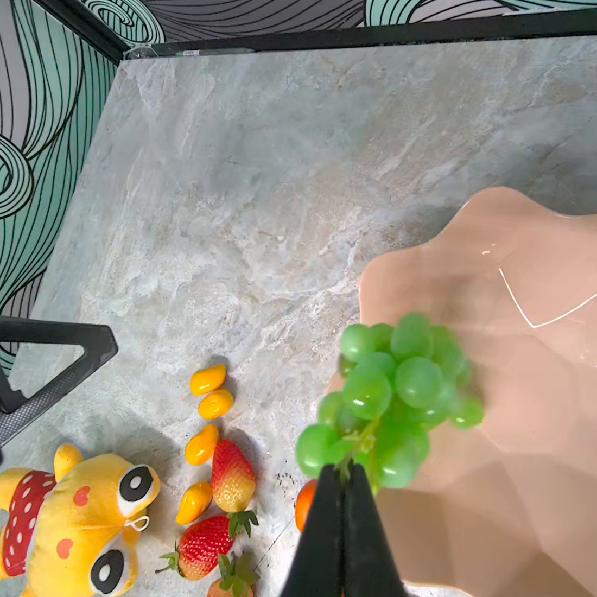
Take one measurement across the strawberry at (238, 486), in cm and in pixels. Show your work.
Actual span: about 3.8 cm
Endpoints: (212, 488), (255, 486)
Span in the image = sqrt((255 - 212)^2 + (488 - 486)^2) = 43 px
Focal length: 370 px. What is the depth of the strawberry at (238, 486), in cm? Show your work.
Distance = focal length * actual span / span in the image = 370 * 3.8 / 43 = 32.7 cm
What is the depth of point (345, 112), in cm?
39.2
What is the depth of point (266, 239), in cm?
39.8
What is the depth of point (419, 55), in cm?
37.2
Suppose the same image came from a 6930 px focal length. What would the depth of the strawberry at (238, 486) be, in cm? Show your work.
Distance = focal length * actual span / span in the image = 6930 * 3.8 / 43 = 612.4 cm
